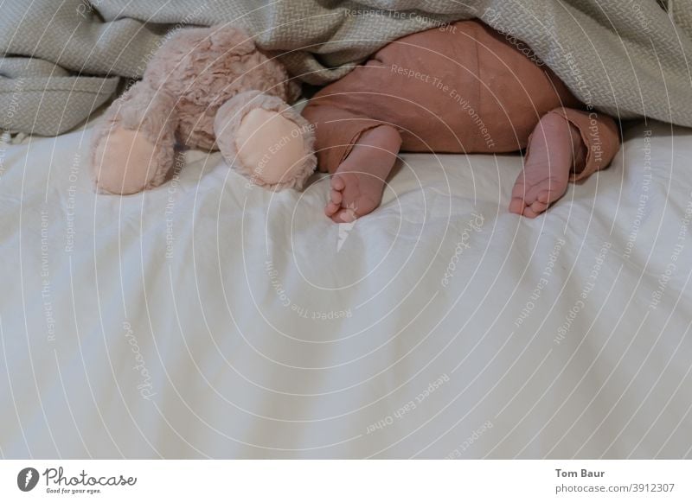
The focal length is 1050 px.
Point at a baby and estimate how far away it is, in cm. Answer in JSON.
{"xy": [453, 118], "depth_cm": 97.4}
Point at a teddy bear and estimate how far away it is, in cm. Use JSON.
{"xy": [205, 115], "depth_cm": 95.8}
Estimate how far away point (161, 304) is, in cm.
78.9
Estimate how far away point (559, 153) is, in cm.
93.8
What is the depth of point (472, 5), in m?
0.948
